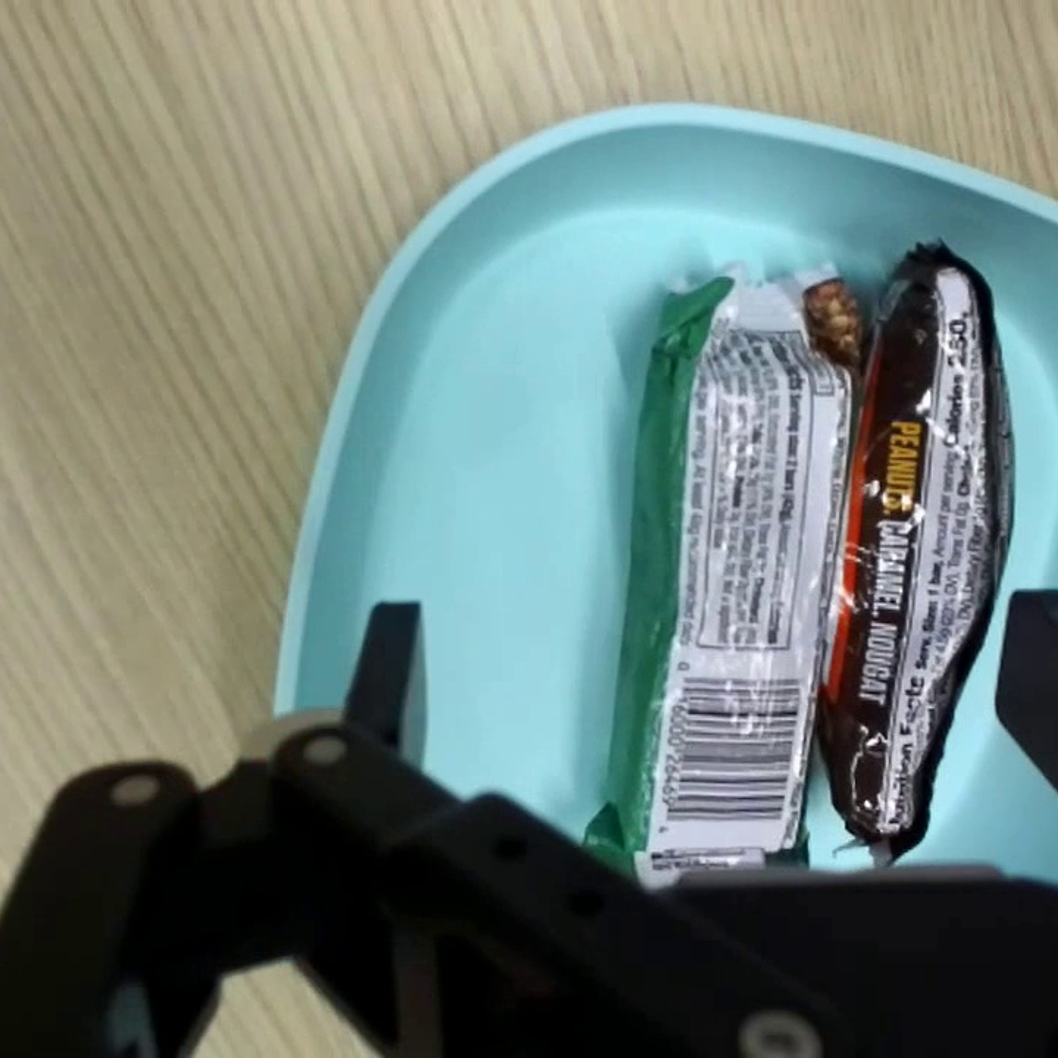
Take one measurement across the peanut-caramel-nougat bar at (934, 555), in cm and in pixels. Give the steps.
True size ≈ 3.0 cm
Endpoints: (849, 544), (1001, 565)
Apparent size = sqrt((1001 - 849)^2 + (565 - 544)^2) = 153 px
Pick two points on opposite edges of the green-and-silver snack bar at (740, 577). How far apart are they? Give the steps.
True size ≈ 4.0 cm
Endpoints: (629, 564), (831, 588)
Apparent size = sqrt((831 - 629)^2 + (588 - 564)^2) = 203 px
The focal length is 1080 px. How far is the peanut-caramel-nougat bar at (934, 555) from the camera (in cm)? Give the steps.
Distance = focal length * true size / apparent size = 1080 * 3.0 / 153 = 21.2 cm
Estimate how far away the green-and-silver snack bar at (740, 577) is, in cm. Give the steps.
Distance = focal length * true size / apparent size = 1080 * 4.0 / 203 = 21.3 cm
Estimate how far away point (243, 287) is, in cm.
20.5
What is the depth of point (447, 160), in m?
0.207
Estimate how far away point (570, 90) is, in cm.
20.7
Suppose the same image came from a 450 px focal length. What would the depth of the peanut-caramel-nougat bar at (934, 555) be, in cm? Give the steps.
Distance = focal length * true size / apparent size = 450 * 3.0 / 153 = 8.8 cm
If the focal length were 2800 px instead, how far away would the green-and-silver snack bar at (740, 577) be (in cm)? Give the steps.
Distance = focal length * true size / apparent size = 2800 * 4.0 / 203 = 55.2 cm
